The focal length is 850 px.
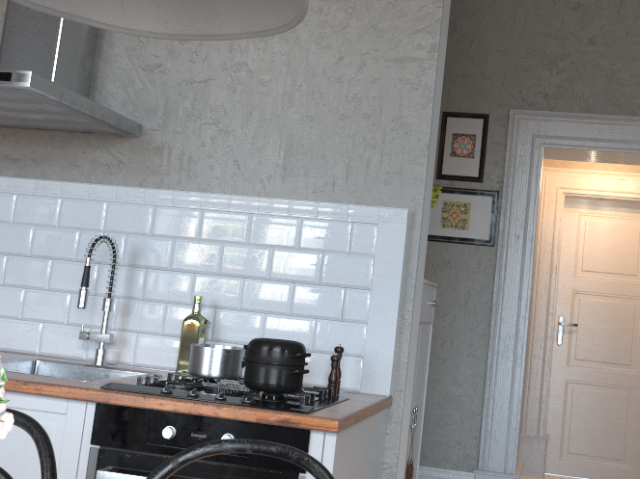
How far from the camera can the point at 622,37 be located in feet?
15.9

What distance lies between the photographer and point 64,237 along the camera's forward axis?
133 inches

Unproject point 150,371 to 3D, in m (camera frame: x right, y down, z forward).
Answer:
(-0.59, 0.46, 3.09)

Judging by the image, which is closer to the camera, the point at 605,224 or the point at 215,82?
the point at 215,82

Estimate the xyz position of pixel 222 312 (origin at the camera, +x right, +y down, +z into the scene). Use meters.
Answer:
(-0.35, 0.27, 3.17)

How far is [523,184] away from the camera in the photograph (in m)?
4.89

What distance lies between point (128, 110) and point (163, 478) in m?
2.20

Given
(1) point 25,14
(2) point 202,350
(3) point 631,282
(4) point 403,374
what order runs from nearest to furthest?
1. (2) point 202,350
2. (4) point 403,374
3. (1) point 25,14
4. (3) point 631,282

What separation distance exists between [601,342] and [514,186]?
2283 millimetres

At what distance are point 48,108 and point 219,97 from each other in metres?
0.63

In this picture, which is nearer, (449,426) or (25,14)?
(25,14)

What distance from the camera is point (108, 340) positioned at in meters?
3.16

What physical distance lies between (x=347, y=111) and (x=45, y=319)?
138cm

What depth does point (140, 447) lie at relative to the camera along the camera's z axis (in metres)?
2.44

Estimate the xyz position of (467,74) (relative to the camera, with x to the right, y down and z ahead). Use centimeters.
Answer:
(89, -100, 507)

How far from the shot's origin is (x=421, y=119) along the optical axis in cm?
309

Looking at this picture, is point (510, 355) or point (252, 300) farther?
point (510, 355)

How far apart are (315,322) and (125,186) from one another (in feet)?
2.96

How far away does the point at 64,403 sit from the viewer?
8.27 ft

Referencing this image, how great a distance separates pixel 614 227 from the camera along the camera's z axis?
6.63 m

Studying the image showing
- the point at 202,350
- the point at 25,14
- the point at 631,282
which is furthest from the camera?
the point at 631,282

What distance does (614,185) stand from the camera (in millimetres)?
6493

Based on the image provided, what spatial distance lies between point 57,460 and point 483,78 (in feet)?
11.3
